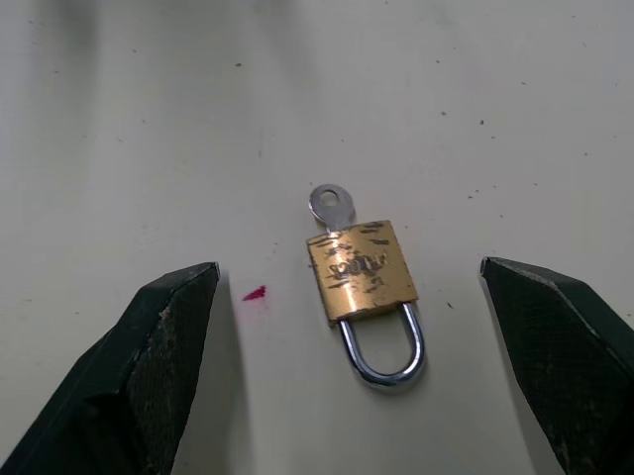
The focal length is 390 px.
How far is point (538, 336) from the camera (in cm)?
7.7
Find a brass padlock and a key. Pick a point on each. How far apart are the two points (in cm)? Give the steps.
Brass padlock: pixel (363, 270), depth ≈ 9.9 cm
Key: pixel (331, 208), depth ≈ 11.3 cm
Gap in the image plane ≈ 1.8 cm
Depth gap = 11.3 - 9.9 = 1.4 cm
Total distance = sqrt(gap in the image plane^2 + depth gap^2) = sqrt(1.8^2 + 1.4^2) = 2.3 cm
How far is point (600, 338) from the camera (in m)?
0.06
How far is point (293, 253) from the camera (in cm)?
11.0
